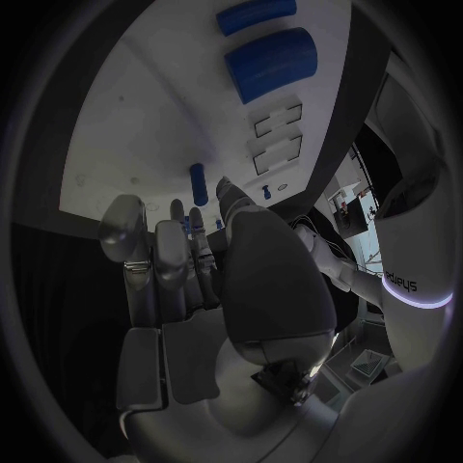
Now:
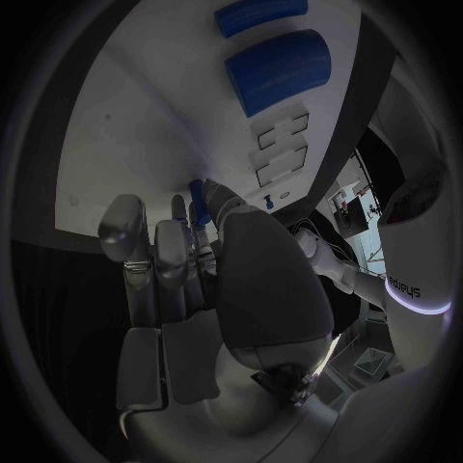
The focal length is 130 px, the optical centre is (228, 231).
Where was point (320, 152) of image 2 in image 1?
[317, 145]
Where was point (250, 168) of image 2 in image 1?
[248, 156]
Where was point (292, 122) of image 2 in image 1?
[287, 112]
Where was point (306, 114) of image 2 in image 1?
[299, 104]
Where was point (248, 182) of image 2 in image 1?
[246, 172]
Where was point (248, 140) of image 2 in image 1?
[246, 128]
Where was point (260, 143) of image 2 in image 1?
[257, 131]
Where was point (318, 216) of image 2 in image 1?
[317, 215]
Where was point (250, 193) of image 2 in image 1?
[248, 182]
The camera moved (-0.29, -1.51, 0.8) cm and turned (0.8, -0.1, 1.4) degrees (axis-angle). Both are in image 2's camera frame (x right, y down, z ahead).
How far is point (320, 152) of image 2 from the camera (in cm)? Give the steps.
Same point in image 1: (317, 145)
Lens distortion: too large to triangulate
Depth ≈ 16.9 cm
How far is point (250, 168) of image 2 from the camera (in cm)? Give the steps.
Same point in image 1: (248, 156)
Lens distortion: too large to triangulate
Depth ≈ 16.5 cm
